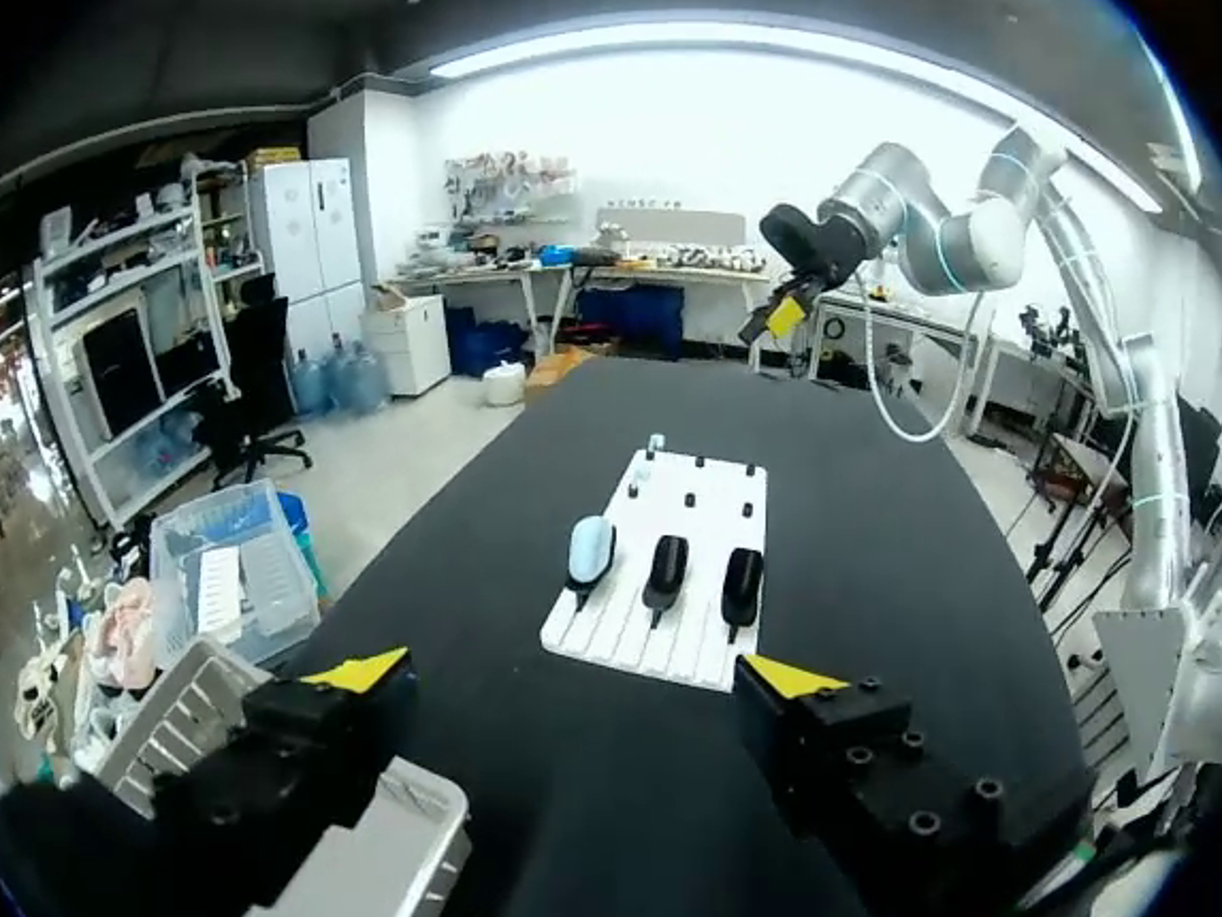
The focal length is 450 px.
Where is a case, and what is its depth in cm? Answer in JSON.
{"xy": [591, 549], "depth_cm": 33.1}
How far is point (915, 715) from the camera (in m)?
0.233
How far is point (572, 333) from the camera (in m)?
2.846
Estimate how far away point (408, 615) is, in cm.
35.4
